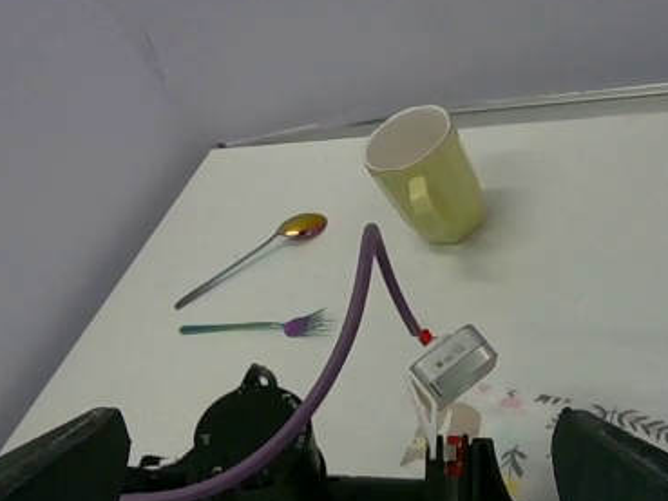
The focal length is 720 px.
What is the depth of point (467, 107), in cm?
80.7
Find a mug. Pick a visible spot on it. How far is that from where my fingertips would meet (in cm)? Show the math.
Where the fingertips would meet: pixel (336, 419), depth ≈ 14.9 cm
Mug: pixel (426, 174), depth ≈ 59.2 cm
Ahead = object depth - fingertip depth = 59.2 - 14.9 = 44.3 cm
Right of the fingertips ≈ 7.5 cm
Down from the fingertips ≈ -14.1 cm
Distance = √(ahead² + right² + down²) = √(44.3² + 7.5² + (-14.1)²) = 47.1 cm
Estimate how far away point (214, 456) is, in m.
0.326
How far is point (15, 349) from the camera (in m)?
0.886
